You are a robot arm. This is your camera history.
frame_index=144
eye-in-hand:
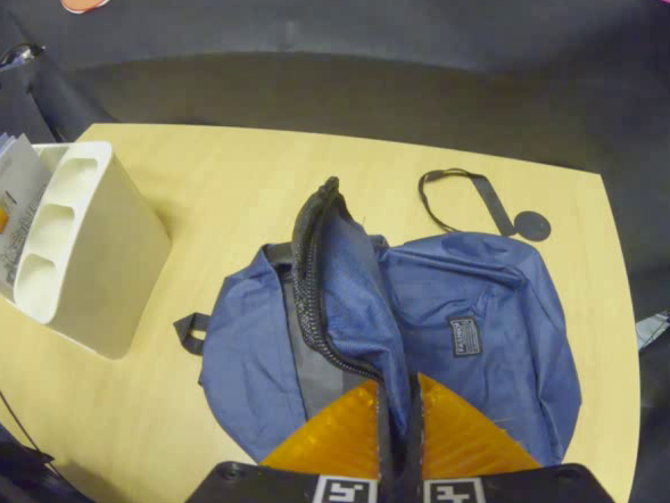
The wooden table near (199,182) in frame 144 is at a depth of 61.9 cm.
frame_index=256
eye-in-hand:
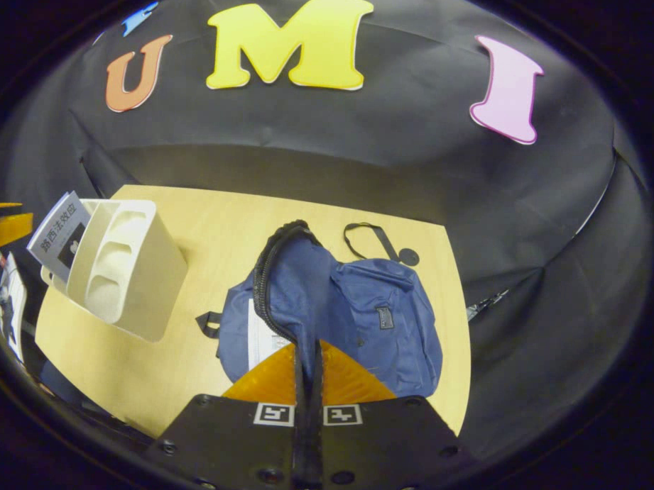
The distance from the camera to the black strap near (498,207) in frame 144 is 51.4 cm.
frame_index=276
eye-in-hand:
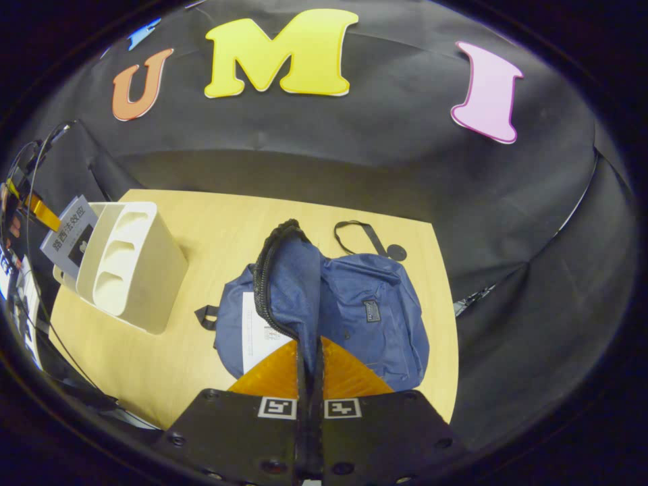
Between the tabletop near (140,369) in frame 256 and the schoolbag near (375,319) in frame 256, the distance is 47.3 cm.
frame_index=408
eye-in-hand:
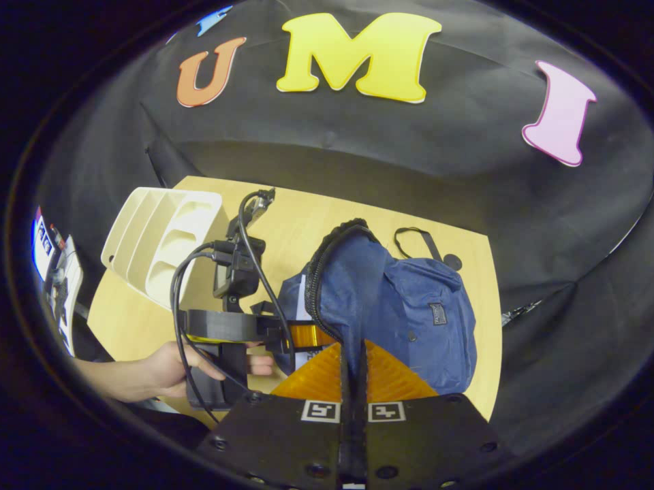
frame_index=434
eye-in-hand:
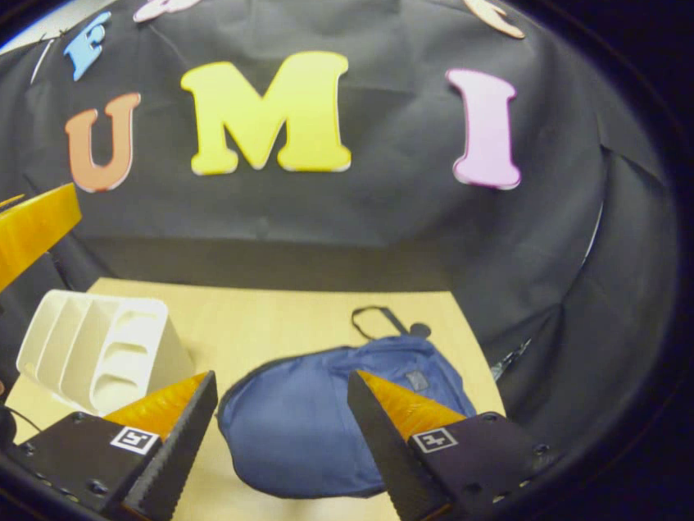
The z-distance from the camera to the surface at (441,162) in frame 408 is 44.1 cm.
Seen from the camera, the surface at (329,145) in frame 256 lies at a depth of 48.3 cm.
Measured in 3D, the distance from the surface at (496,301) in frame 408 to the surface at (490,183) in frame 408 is 34.4 cm.
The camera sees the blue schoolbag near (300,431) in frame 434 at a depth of 33.2 cm.
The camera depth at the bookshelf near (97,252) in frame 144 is 35.8 cm.
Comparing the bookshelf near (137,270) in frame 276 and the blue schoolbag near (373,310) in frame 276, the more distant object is the blue schoolbag.
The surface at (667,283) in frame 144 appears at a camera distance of 57.9 cm.
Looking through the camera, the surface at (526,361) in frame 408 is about 47.2 cm away.
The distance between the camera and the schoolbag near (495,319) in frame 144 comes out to 36.8 cm.
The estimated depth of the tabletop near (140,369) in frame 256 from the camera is 27.4 cm.
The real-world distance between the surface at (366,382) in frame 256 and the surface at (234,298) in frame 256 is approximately 35.7 cm.
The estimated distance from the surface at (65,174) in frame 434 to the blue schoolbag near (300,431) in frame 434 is 99.1 cm.
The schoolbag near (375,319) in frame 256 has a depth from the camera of 39.6 cm.
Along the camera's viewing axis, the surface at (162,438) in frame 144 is 35.3 cm out.
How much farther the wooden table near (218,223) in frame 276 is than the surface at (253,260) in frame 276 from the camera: 8.4 cm.
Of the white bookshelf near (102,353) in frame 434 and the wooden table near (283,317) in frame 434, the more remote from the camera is the wooden table.
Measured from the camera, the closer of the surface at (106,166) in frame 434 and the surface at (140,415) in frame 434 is the surface at (140,415) in frame 434.
